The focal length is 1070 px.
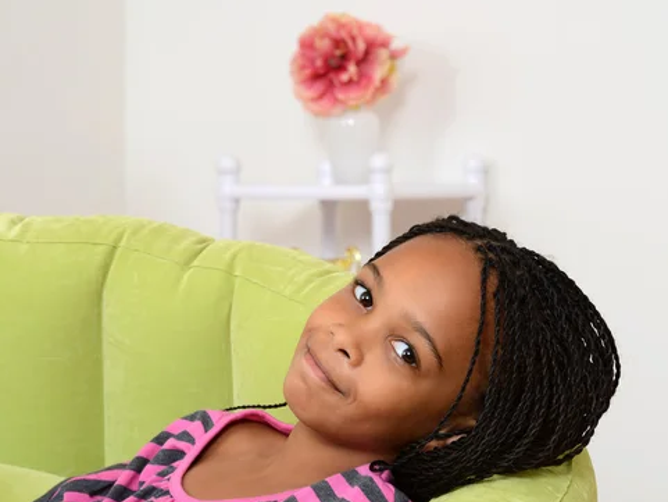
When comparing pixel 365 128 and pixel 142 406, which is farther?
pixel 365 128

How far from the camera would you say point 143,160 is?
102 inches

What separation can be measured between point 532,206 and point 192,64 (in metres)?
0.94

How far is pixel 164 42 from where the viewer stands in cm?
253

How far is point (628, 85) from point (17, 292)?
3.46 ft

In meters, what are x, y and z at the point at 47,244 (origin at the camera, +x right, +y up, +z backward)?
(-0.39, 0.01, -1.45)

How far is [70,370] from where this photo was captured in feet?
4.71

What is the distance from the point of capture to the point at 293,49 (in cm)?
229

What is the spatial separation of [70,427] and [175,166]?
3.85 feet

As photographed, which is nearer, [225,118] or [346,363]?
[346,363]

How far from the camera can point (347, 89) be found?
6.41ft

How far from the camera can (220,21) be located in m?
2.42

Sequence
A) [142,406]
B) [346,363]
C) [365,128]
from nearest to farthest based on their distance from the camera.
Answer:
[346,363]
[142,406]
[365,128]

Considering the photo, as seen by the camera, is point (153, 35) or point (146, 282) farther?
point (153, 35)

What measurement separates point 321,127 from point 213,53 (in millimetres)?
363

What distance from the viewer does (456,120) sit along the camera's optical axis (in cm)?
205

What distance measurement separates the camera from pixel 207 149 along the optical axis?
2.46m

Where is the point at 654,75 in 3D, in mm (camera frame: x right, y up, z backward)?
(534, 291, -1784)

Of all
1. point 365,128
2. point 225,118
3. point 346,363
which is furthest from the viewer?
point 225,118

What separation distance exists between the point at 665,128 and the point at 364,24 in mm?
554

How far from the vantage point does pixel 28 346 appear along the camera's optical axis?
4.71 ft

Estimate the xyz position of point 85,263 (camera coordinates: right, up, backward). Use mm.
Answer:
(-335, -17, -1437)

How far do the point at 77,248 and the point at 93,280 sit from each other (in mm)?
51
